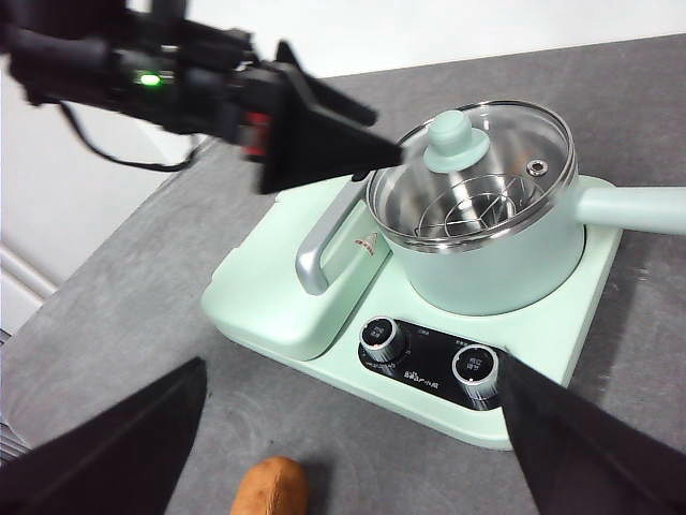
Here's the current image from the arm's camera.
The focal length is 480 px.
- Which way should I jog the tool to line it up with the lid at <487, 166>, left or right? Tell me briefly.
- To grasp the lid at <487, 166>, the jaws have to slide right.
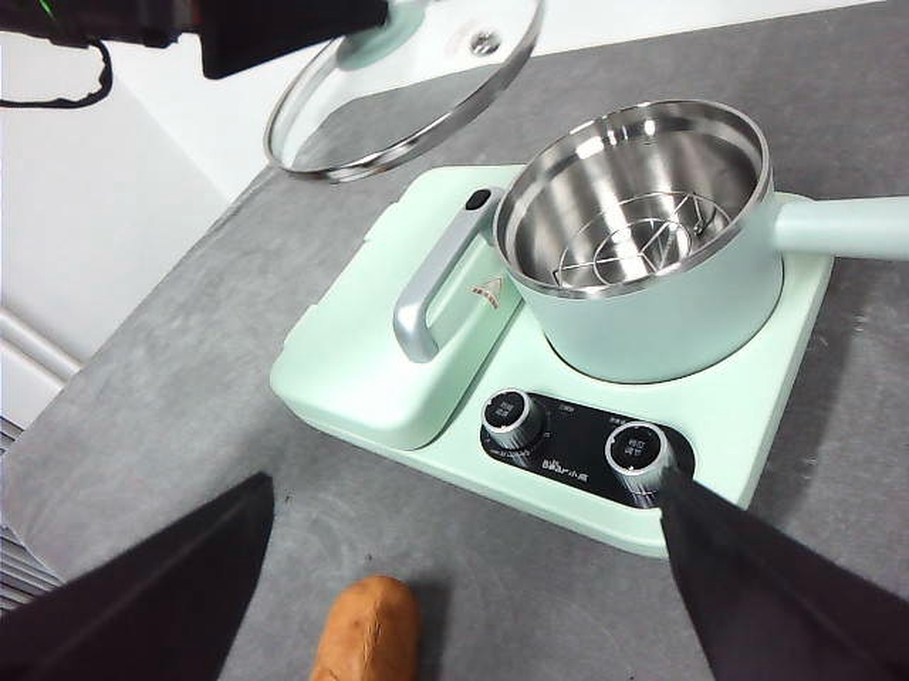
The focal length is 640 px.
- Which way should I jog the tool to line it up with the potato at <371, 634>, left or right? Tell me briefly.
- To grasp the potato at <371, 634>, the jaws have to slide left.
